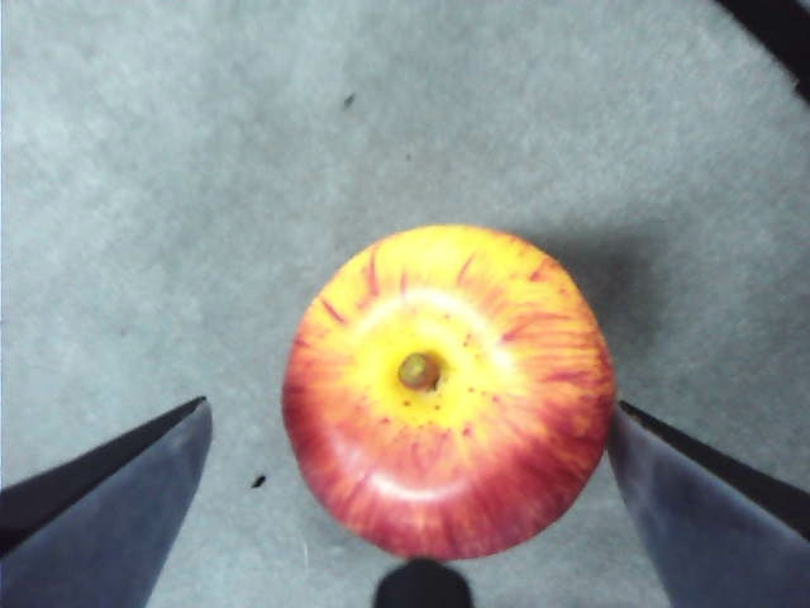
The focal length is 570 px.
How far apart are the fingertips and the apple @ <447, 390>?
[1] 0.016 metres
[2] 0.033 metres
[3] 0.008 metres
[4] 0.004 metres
2
